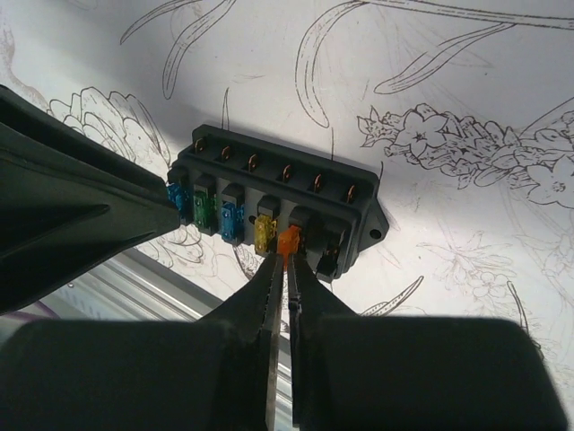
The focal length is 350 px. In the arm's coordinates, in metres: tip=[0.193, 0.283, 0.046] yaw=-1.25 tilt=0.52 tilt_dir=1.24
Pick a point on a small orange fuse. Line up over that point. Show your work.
Small orange fuse: at (288, 246)
Going straight down, the gripper lands at: (312, 212)
Offset right in the picture ≈ 0.005 m, ignoring height (the point only appears left of the landing spot because of the viewpoint)
Offset up in the picture ≈ 0.008 m, ignoring height (the point only appears below the landing spot because of the viewpoint)
Picture right, in the arm's axes = (cos(yaw), sin(yaw)) = (cos(-1.25), sin(-1.25)) = (0.315, -0.949)
Picture up, in the arm's axes = (-sin(yaw), cos(yaw)) = (0.949, 0.315)
Move = offset right · picture right + offset up · picture up = 0.005 · (0.315, -0.949) + 0.008 · (0.949, 0.315) = (0.009, -0.002) m
Goal = tip + move = (0.193, 0.283) + (0.009, -0.002) = (0.202, 0.281) m
Distance to move = √(0.009² + (-0.002)²) = 0.009 m
Lined up before the move (within 0.02 m)? 0.009 < 0.02, so yes
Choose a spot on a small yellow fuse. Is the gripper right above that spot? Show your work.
Small yellow fuse: at (265, 226)
Going straight down, the gripper lands at: (312, 212)
Offset right in the picture ≈ -0.008 m
Offset up in the picture ≈ 0.012 m, ignoring height (the point only appears below the landing spot because of the viewpoint)
Picture right, in the arm's axes = (cos(yaw), sin(yaw)) = (cos(-1.25), sin(-1.25)) = (0.315, -0.949)
Picture up, in the arm's axes = (-sin(yaw), cos(yaw)) = (0.949, 0.315)
Move = offset right · picture right + offset up · picture up = -0.008 · (0.315, -0.949) + 0.012 · (0.949, 0.315) = (0.009, 0.011) m
Goal = tip + move = (0.193, 0.283) + (0.009, 0.011) = (0.202, 0.294) m
Distance to move = √(0.009² + 0.011²) = 0.014 m
Lined up (within 0.02 m)? 0.014 < 0.02, so yes
